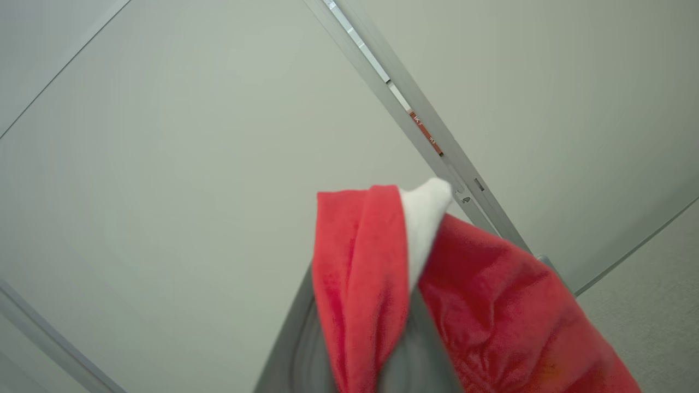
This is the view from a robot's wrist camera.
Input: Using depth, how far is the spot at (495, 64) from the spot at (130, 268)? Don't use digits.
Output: ninety-five centimetres
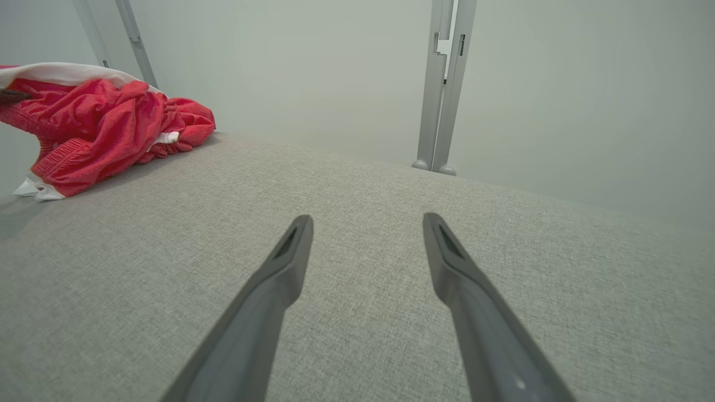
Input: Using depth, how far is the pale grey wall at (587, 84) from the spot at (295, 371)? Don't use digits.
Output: fifty-nine centimetres
